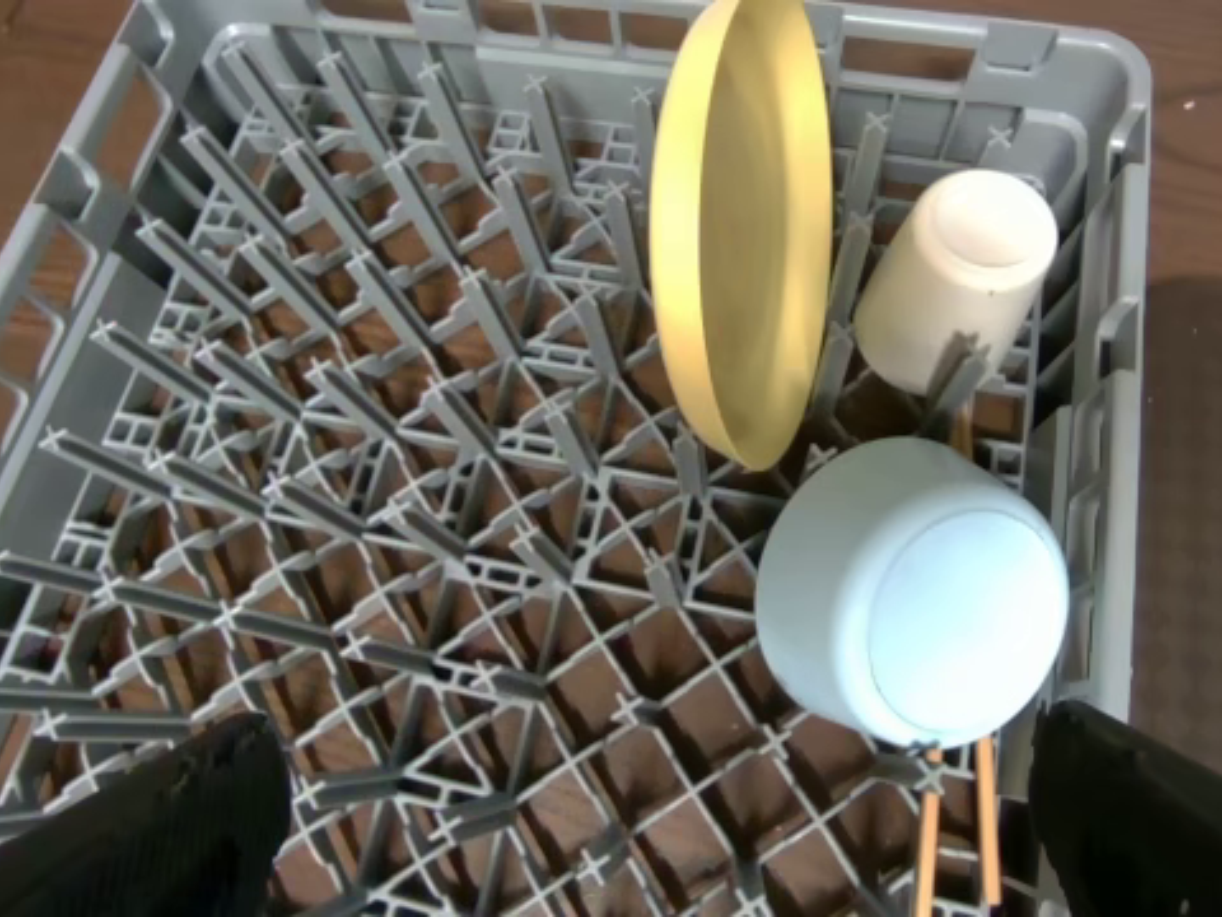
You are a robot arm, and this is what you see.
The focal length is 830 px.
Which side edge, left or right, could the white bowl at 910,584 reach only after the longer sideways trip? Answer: left
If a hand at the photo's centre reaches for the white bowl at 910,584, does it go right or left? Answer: right
